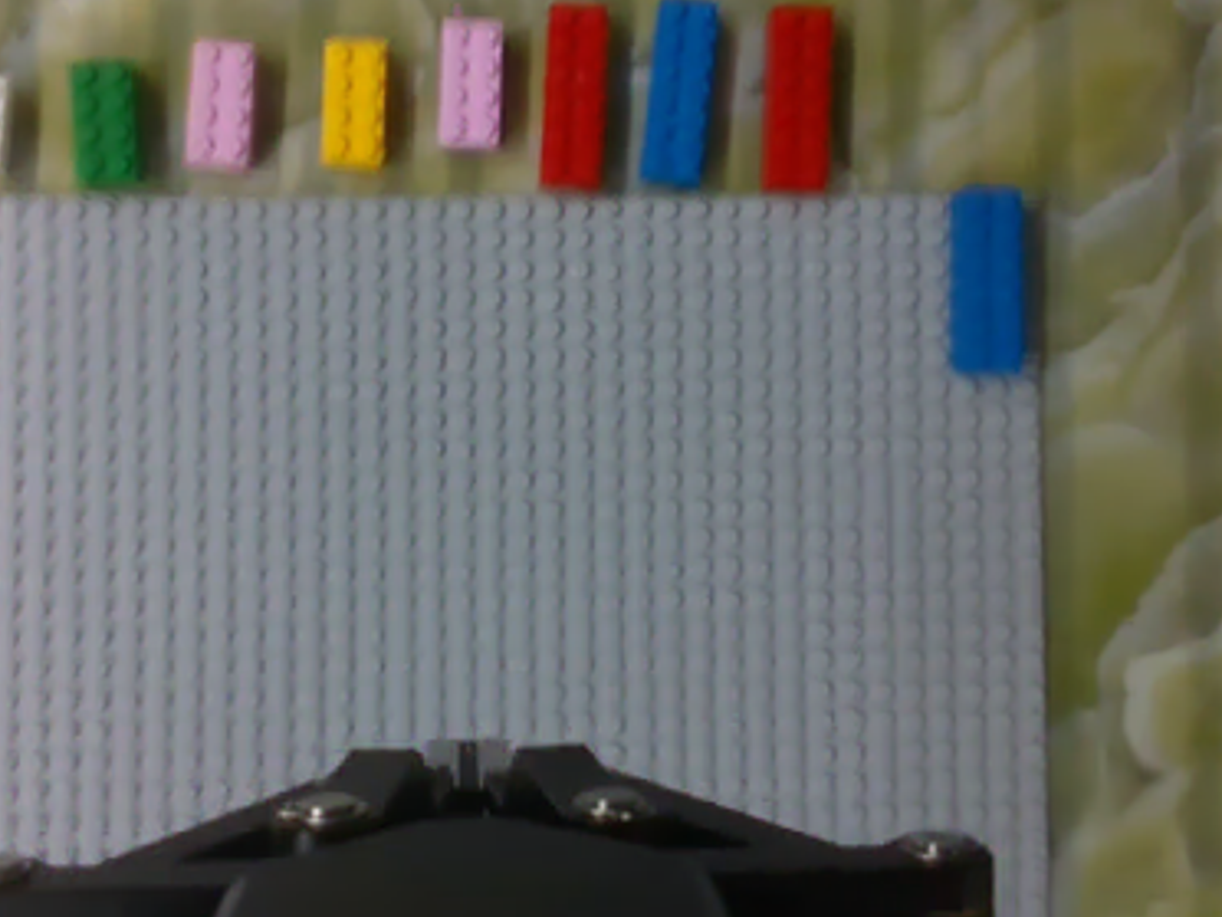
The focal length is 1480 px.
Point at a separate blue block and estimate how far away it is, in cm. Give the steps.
Location: (990, 261)
Endpoints: (988, 188), (988, 373)
Span in pixels = 373 - 188 = 185 px
Physical span: about 4.7 cm
Distance = focal length * physical span / span in pixels = 1480 * 4.7 / 185 = 37.6 cm
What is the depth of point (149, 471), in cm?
38.0
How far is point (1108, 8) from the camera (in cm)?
39.0
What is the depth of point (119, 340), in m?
0.380
